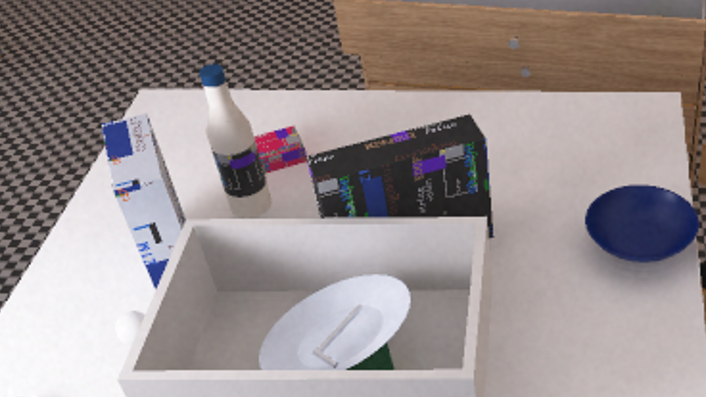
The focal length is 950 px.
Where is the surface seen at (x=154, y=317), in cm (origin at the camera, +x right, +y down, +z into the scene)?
(-22.0, 13.6, 113.5)

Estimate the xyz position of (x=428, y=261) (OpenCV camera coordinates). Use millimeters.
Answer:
(97, 81, 1230)

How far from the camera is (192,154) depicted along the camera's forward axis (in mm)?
1585

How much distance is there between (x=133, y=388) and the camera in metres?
1.075

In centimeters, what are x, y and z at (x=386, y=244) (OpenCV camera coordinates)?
(4.3, 5.8, 122.2)

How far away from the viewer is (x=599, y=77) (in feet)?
7.862

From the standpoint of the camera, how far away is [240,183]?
1.399 metres

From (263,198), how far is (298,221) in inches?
8.44

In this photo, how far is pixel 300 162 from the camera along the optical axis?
1524 millimetres

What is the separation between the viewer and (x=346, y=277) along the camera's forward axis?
50.03 inches

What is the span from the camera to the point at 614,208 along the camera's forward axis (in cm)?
131.3

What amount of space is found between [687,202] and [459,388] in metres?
0.485

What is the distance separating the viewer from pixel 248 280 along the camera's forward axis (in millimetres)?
1303

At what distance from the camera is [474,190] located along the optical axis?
126.8 cm
